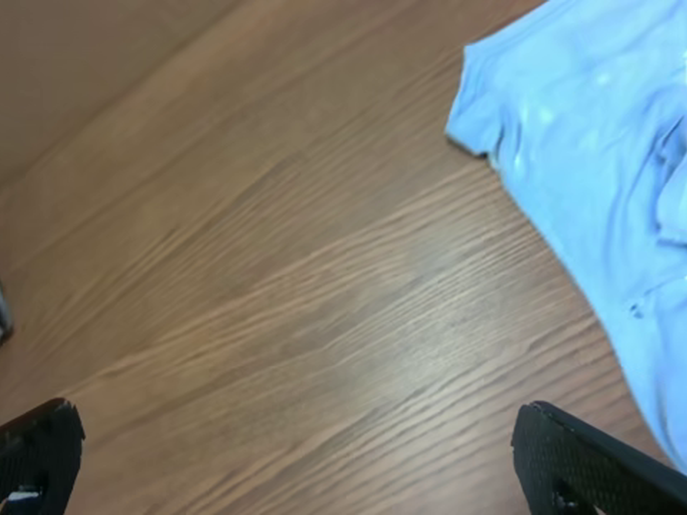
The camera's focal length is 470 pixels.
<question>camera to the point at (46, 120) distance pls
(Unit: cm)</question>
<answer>The camera is 62.9 cm from the point at (46, 120).</answer>
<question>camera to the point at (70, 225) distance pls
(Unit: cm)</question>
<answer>61.5 cm, roughly.</answer>
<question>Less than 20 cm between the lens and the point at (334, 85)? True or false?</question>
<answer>false</answer>
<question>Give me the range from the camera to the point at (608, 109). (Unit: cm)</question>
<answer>The point at (608, 109) sits about 41.1 cm away.</answer>
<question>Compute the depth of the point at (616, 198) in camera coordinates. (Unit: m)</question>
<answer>It's 0.392 m away.</answer>
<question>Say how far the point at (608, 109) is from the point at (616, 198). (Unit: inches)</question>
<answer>Best guess: 3.1 in.</answer>
